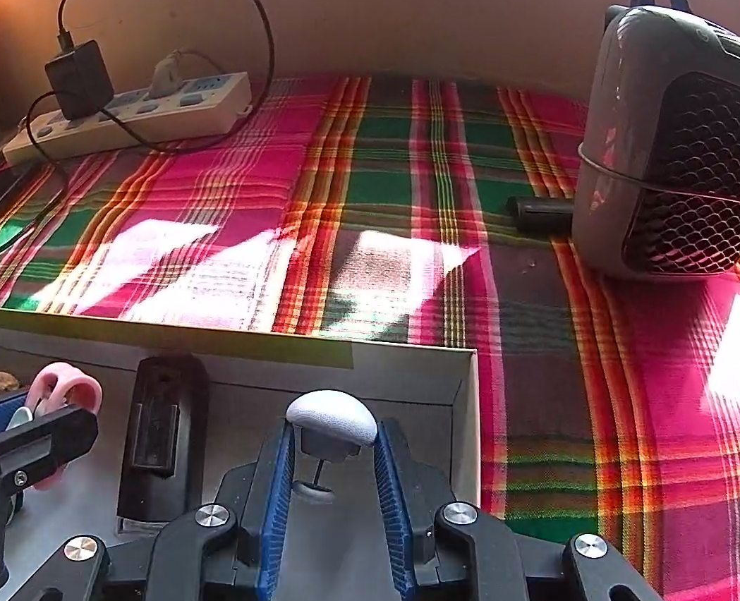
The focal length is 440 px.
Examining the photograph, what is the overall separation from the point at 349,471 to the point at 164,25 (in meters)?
0.432

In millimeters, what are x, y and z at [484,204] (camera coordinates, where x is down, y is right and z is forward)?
(-53, 64, 233)

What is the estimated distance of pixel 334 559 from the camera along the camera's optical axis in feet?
0.384

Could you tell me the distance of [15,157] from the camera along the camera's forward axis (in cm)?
29.7

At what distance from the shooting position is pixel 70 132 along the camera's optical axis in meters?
0.290

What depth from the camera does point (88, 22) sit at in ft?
1.050

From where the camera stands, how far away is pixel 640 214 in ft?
0.506

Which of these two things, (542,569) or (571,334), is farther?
(571,334)

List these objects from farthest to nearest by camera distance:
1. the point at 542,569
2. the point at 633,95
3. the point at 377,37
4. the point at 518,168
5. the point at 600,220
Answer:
the point at 377,37
the point at 518,168
the point at 600,220
the point at 633,95
the point at 542,569

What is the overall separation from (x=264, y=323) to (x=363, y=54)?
297 millimetres

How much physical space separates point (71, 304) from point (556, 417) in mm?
232

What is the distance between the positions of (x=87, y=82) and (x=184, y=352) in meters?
0.308

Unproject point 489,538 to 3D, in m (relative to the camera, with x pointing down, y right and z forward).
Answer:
(0.043, 0.023, 0.070)

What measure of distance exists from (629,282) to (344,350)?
15.7cm

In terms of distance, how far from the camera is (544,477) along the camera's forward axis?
0.134 meters

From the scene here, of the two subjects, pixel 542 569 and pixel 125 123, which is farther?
pixel 125 123

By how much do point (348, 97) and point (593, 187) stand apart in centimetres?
23.0

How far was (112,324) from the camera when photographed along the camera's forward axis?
0.136 m

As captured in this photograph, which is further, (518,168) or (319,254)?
(518,168)

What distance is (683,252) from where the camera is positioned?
0.539 ft

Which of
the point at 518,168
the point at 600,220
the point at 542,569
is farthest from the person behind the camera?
the point at 518,168

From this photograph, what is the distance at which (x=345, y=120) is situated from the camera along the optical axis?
30.2 cm

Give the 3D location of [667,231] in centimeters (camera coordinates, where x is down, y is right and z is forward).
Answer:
(-3.1, 13.1, 15.6)
